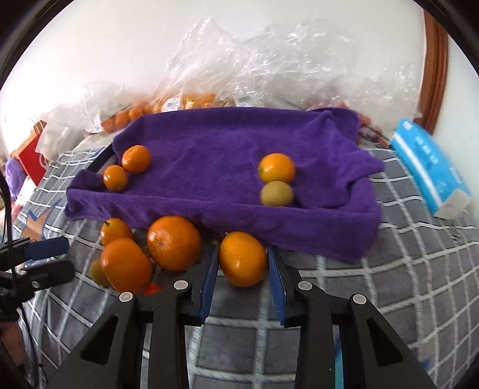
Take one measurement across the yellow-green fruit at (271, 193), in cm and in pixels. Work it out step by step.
Real size ≈ 2.8 cm
Opposite edges: (260, 193), (293, 193)
Size in pixels = 293 - 260 = 33 px
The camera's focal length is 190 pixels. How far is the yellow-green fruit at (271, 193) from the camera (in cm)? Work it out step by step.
Distance = focal length · real size / size in pixels = 190 · 2.8 / 33 = 16.1 cm
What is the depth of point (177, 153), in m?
0.235
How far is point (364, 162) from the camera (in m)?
0.146
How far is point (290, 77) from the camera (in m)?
0.241
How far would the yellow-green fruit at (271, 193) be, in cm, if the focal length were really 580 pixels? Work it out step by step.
Distance = focal length · real size / size in pixels = 580 · 2.8 / 33 = 49.2 cm
